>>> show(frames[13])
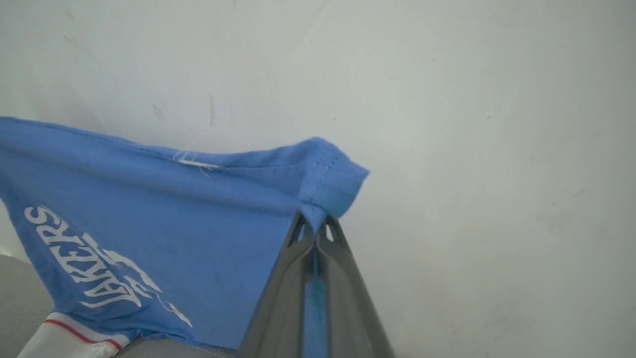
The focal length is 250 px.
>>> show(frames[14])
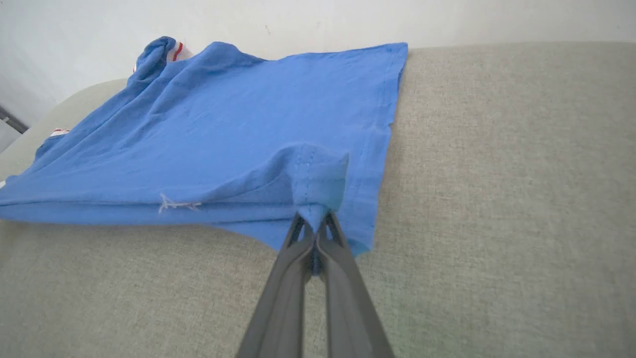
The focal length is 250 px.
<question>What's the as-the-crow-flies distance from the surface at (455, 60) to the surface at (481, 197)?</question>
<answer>19 cm</answer>
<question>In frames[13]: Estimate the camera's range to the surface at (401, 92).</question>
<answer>21 cm</answer>
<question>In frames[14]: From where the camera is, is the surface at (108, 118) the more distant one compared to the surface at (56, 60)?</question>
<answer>nope</answer>
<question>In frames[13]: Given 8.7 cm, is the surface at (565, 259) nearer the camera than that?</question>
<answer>nope</answer>
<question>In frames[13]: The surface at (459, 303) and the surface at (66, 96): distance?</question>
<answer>49 cm</answer>
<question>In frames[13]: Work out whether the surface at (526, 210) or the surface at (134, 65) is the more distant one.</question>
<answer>the surface at (134, 65)</answer>
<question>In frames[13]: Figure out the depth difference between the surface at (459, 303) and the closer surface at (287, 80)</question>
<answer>5 cm</answer>
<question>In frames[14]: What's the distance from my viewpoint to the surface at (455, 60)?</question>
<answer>27 cm</answer>
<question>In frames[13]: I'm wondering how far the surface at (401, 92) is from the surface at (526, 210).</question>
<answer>15 cm</answer>
